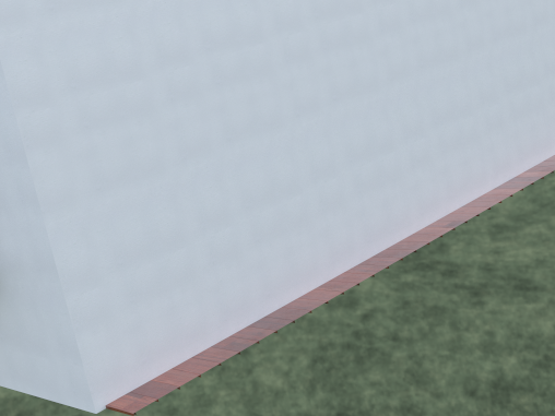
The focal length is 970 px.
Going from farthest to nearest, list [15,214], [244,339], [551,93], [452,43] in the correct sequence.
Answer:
1. [551,93]
2. [452,43]
3. [244,339]
4. [15,214]

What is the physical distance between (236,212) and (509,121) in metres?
2.85

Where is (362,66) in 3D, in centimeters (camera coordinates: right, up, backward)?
(55, 92, -630)

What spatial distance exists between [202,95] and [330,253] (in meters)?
1.36

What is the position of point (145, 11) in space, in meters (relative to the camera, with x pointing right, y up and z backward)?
(-0.70, 1.05, -5.07)

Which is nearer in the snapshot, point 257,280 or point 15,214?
point 15,214

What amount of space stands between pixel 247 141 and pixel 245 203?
359 millimetres

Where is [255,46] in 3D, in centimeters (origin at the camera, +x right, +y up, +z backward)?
(-13, 94, -563)

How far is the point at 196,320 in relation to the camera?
5302 mm

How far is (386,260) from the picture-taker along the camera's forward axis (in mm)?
6194

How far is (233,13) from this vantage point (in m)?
5.51

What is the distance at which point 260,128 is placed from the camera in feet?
18.6

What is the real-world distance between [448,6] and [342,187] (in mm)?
1746

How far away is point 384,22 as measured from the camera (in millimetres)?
6458

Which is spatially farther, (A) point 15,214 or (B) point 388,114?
(B) point 388,114

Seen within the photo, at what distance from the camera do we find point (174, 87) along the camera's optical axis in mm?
5200

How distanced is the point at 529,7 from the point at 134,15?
12.7 feet

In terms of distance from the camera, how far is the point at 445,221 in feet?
22.2

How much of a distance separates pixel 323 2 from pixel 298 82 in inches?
22.6

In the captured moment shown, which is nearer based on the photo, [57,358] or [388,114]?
[57,358]

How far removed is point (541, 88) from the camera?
7.79 meters

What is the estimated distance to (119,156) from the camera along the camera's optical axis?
495 cm

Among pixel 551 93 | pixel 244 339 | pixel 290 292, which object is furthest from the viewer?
pixel 551 93
